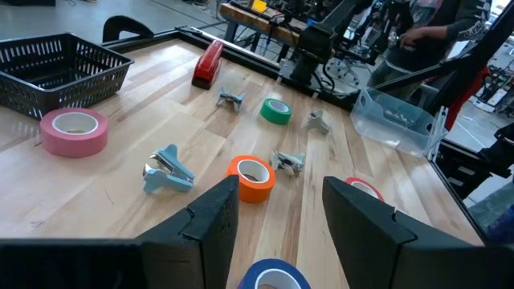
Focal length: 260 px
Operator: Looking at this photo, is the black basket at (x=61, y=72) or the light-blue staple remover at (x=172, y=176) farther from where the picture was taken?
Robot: black basket
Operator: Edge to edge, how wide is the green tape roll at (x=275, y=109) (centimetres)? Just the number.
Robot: 6.1
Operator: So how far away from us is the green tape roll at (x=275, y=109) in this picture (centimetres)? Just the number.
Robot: 51.1
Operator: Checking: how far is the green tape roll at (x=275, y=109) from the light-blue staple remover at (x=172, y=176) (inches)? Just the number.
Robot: 11.0
